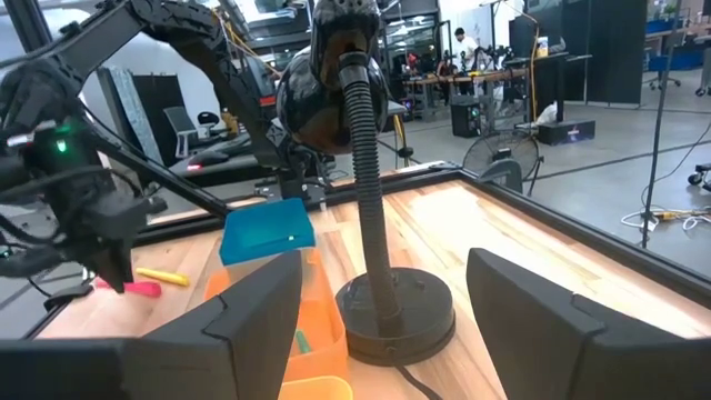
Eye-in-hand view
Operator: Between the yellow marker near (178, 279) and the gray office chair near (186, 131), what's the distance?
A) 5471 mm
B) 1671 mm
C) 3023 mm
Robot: A
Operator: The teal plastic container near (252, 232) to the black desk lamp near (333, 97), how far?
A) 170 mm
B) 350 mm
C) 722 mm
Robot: B
